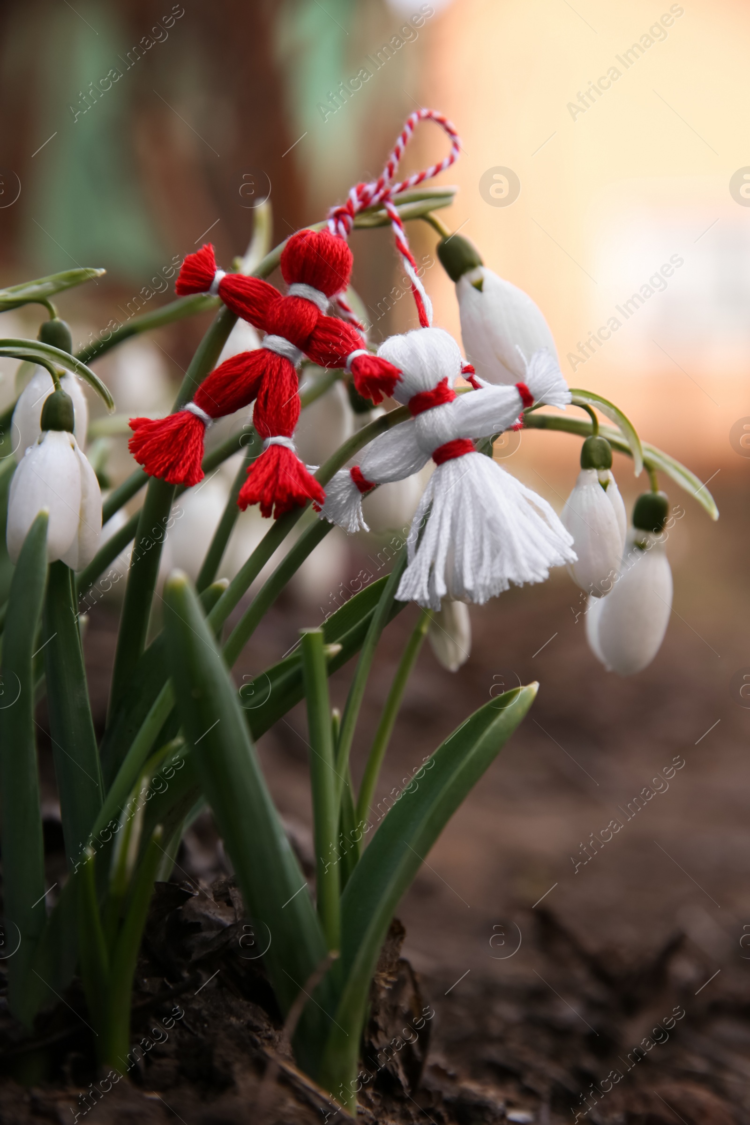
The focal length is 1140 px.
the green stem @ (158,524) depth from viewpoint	19.6 cm
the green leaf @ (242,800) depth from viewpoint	16.2 cm
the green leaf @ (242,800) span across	0.8 cm
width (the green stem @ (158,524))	0.4 cm
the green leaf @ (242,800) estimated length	6.8 cm
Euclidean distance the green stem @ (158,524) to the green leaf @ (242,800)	5.6 cm
